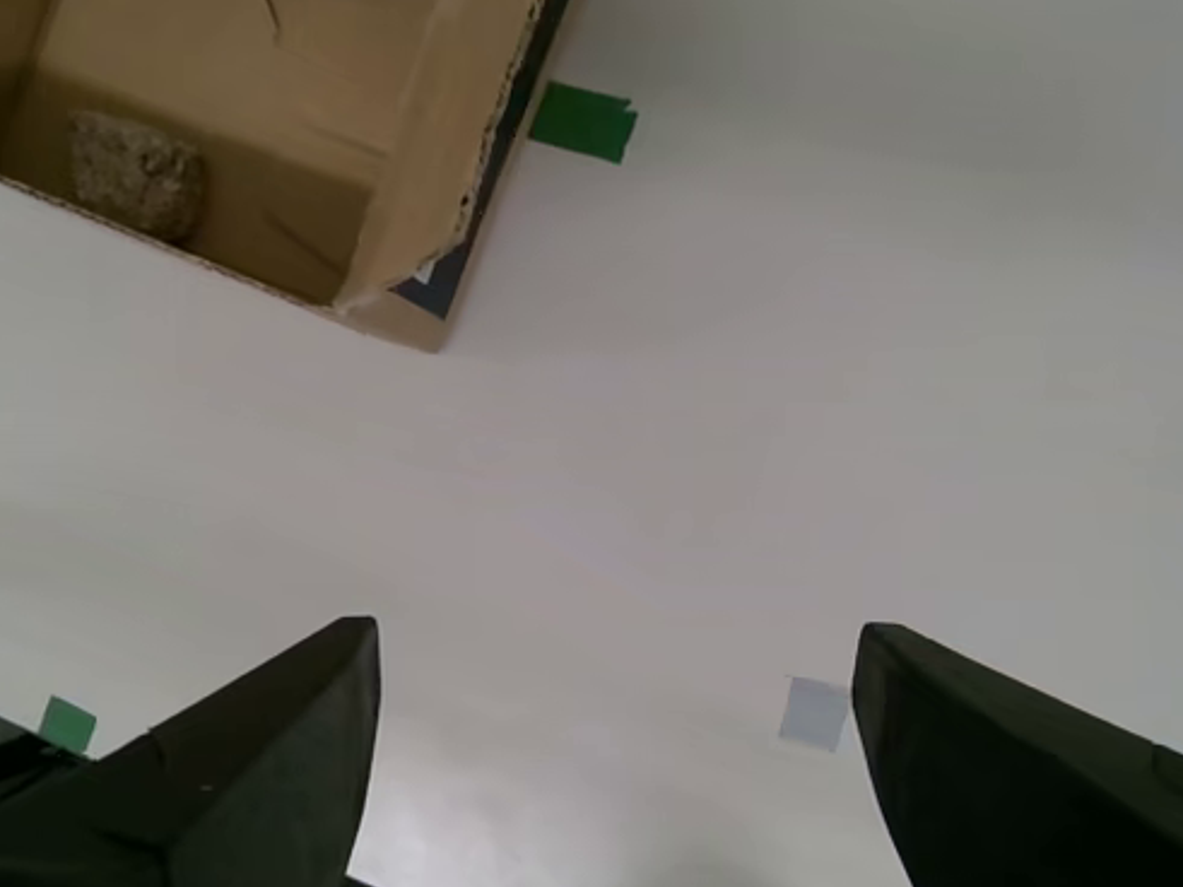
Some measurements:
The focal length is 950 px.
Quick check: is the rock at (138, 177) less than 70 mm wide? Yes
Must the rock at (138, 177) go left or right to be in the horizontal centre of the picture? right
